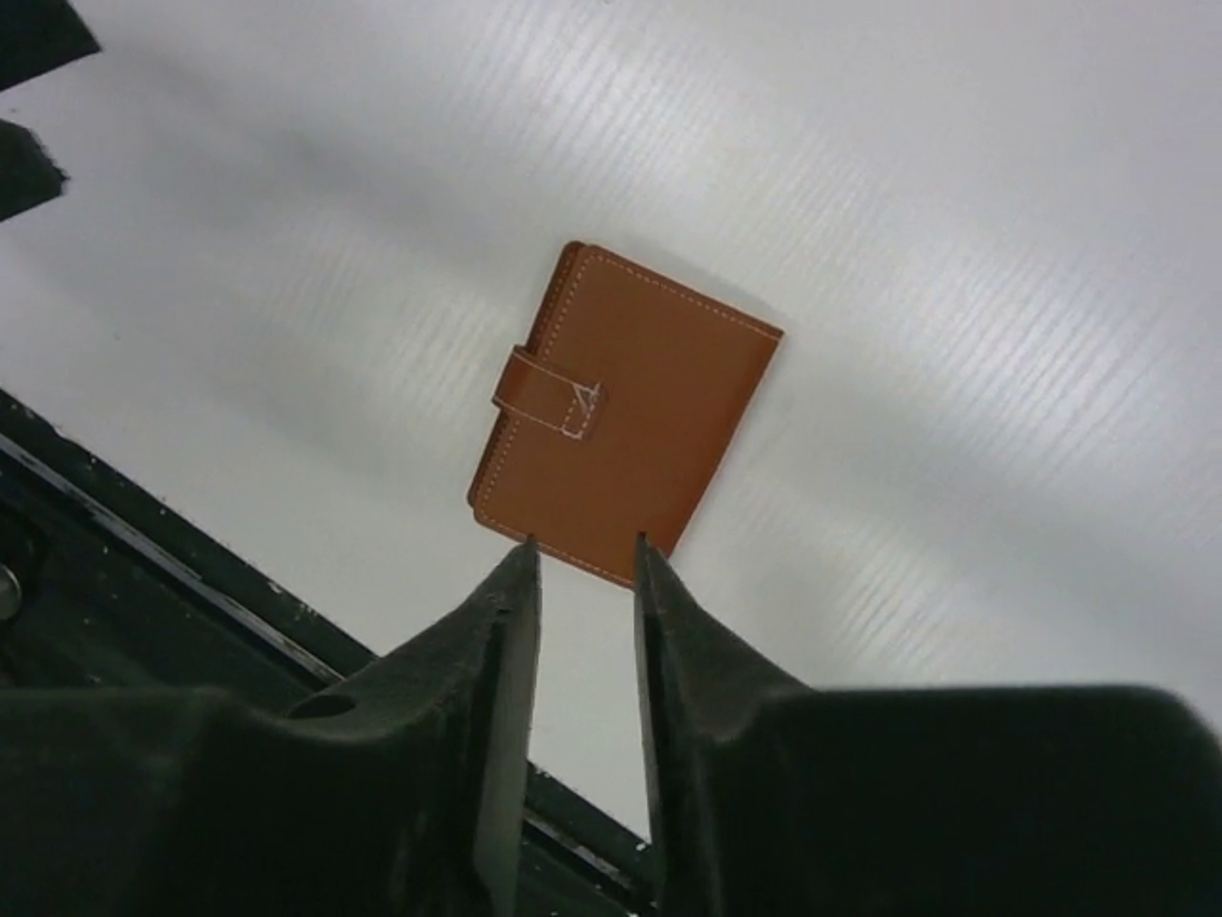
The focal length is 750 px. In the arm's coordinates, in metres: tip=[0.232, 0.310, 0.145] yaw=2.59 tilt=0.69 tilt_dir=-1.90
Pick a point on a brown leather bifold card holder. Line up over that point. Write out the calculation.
Brown leather bifold card holder: pixel (621, 400)
Where the gripper would land: (658, 454)
Offset right in the image: about -0.012 m
Offset up in the image: about 0.018 m
Image right, in the arm's axes = (cos(yaw), sin(yaw)) = (cos(2.59), sin(2.59)) = (-0.852, 0.524)
Image up, in the arm's axes = (-sin(yaw), cos(yaw)) = (-0.524, -0.852)
Move = offset right * image right + offset up * image up = -0.012 * (-0.852, 0.524) + 0.018 * (-0.524, -0.852) = (0.001, -0.022) m
Target = tip + move = (0.232, 0.310) + (0.001, -0.022) = (0.233, 0.288) m
Length of the move = sqrt(0.001^2 + (-0.022)^2) = 0.022 m
Already lined up (within 0.02 m)? 0.022 >= 0.02, so no
